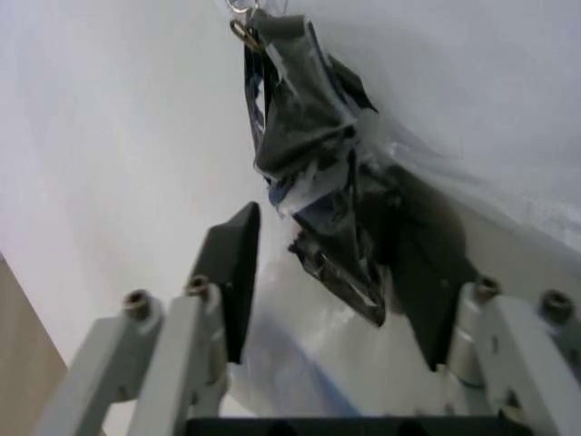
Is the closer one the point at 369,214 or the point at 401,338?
the point at 369,214

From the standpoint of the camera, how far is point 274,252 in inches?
7.22

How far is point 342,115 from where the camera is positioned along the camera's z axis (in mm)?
100

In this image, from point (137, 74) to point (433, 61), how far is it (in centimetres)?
18.9

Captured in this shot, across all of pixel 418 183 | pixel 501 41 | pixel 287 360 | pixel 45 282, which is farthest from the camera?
pixel 45 282

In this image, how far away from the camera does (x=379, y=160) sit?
124mm

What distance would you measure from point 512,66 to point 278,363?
0.185 metres

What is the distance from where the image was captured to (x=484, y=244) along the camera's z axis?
0.373 feet

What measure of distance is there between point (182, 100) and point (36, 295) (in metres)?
0.628

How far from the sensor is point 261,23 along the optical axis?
10.6cm

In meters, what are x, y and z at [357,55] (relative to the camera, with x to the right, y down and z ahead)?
(0.029, -0.051, 0.122)

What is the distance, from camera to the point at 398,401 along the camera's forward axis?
162mm

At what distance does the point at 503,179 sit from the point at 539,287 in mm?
33

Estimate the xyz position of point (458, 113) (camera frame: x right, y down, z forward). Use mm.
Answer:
(64, -29, 109)

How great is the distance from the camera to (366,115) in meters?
0.121

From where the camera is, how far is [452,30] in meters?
0.102

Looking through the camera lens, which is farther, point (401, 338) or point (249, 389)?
point (249, 389)

